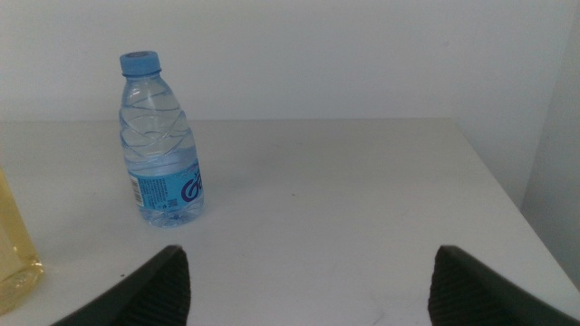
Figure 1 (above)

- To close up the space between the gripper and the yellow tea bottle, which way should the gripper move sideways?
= left
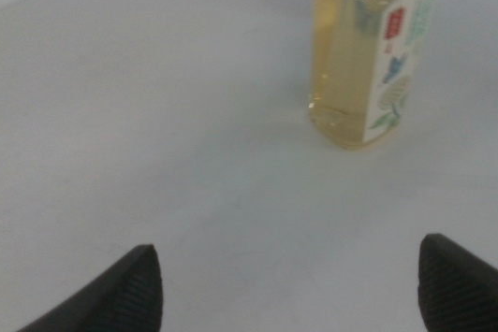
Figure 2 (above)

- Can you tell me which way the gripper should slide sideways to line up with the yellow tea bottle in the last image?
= right
